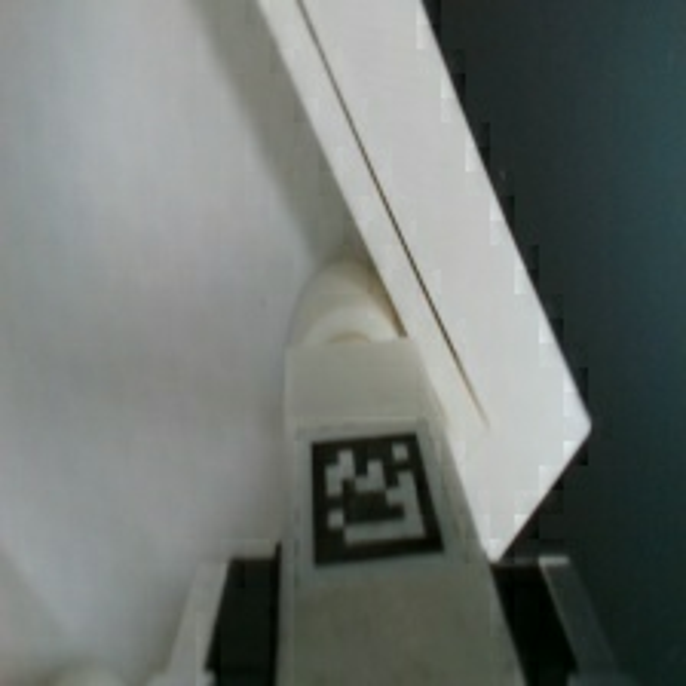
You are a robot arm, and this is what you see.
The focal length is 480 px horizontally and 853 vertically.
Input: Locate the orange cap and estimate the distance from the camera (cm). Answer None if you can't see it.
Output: None
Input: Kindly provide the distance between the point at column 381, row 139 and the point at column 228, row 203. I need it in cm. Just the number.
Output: 5.0
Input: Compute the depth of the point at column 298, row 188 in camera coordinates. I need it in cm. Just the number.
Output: 14.2
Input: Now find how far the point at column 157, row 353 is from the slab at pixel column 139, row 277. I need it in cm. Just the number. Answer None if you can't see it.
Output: 1.4
